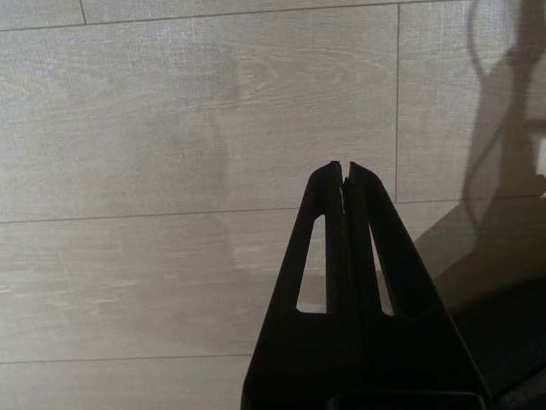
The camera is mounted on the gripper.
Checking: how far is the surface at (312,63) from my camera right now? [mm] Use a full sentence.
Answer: From where the picture was taken, the surface at (312,63) is about 426 millimetres away.
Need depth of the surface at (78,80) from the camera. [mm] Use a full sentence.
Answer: From where the picture was taken, the surface at (78,80) is about 452 millimetres away.
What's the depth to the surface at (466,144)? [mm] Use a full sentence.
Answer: From the lens, the surface at (466,144) is about 446 millimetres away.
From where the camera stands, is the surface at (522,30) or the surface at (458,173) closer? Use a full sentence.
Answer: Checking the surface at (522,30) against the surface at (458,173), the one with less depth is the surface at (522,30).
